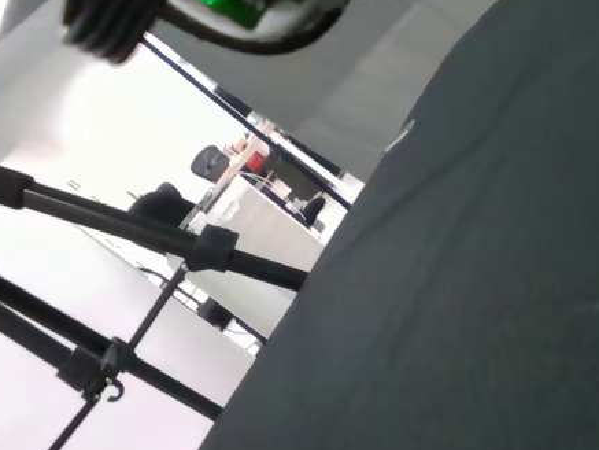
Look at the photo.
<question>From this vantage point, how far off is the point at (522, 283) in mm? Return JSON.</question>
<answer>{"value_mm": 298}</answer>
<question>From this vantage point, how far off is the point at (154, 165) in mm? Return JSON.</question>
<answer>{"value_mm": 6104}</answer>
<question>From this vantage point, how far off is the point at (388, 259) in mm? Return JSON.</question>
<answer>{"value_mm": 483}</answer>
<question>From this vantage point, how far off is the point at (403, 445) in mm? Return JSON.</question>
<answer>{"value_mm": 292}</answer>
